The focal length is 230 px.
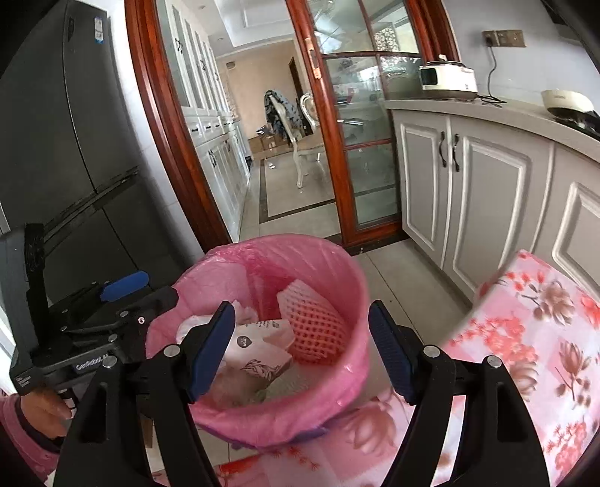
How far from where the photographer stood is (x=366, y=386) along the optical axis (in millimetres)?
186

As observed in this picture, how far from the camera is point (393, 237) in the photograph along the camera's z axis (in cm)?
130.1

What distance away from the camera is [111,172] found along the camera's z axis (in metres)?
0.568

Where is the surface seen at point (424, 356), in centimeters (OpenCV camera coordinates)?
(4.6, 4.1, 7.1)

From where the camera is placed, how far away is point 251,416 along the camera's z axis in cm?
11.2

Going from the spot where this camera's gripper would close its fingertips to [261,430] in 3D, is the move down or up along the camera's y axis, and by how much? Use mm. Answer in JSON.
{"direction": "down", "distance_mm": 79}

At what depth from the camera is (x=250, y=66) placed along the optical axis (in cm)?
384.0

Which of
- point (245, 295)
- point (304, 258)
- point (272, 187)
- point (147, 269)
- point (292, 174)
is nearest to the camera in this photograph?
point (304, 258)

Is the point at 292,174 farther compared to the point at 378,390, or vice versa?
the point at 292,174

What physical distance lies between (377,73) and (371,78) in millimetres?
43

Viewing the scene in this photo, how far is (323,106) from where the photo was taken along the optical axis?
0.902 metres

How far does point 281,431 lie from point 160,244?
37.66 inches

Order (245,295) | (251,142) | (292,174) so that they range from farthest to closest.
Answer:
(251,142)
(292,174)
(245,295)

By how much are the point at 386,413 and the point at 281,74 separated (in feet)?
18.699

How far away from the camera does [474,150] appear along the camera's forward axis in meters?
0.482

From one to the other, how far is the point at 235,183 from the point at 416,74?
5.898ft

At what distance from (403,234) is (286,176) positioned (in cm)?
198.4

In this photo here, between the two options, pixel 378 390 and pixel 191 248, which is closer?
pixel 378 390

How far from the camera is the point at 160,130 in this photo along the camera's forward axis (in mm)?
756

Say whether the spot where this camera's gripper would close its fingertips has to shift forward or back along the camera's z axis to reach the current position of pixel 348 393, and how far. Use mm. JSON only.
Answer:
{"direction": "forward", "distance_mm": 33}

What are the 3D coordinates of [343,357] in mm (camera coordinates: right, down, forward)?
(28, 74, 142)

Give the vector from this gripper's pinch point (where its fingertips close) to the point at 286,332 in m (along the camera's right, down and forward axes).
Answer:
(-0.019, 0.059, 0.118)

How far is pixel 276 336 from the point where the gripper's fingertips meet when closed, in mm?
130

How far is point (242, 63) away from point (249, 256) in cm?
545.6

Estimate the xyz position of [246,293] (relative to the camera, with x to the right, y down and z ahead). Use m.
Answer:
(-0.082, 0.066, 0.326)

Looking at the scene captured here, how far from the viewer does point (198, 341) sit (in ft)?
0.266
